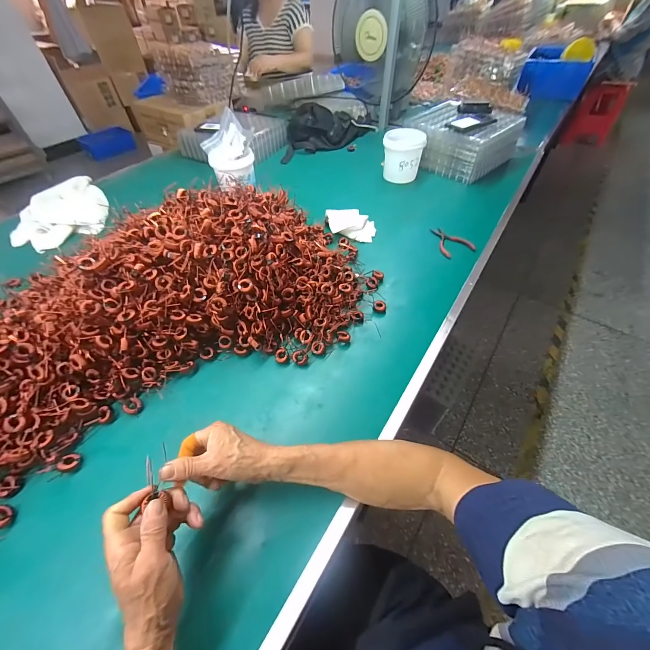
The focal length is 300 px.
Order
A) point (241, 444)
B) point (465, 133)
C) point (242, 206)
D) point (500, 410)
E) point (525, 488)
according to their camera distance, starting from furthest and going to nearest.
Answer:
point (500, 410), point (465, 133), point (242, 206), point (241, 444), point (525, 488)

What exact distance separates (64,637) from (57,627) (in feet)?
0.044

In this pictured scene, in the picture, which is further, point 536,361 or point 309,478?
point 536,361

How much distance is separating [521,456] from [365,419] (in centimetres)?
93.9

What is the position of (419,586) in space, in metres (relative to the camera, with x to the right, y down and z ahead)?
(0.137, 0.381, 0.431)

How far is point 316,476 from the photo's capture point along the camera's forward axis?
14.42 inches

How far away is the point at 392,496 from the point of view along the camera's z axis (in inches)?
14.34

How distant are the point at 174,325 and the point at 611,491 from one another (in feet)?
4.661

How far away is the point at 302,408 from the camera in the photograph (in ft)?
1.578

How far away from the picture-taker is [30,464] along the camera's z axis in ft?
1.389

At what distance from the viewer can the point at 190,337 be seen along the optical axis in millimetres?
514

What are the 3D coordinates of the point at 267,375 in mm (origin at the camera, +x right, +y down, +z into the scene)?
(-101, 88, 521)

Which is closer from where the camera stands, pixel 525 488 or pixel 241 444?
pixel 525 488

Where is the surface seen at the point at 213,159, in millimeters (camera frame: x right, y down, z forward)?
(-320, -474, 848)

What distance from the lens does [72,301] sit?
48.6cm

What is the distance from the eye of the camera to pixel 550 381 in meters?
1.248

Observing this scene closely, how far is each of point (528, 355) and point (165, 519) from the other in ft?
4.892

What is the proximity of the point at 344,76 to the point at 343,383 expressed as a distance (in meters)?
1.520

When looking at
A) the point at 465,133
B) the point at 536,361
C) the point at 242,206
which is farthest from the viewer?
the point at 536,361

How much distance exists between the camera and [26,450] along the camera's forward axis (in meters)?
0.404

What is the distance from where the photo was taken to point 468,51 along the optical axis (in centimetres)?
125.6

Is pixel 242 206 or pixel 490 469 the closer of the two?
pixel 242 206

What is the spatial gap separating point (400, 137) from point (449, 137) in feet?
0.500
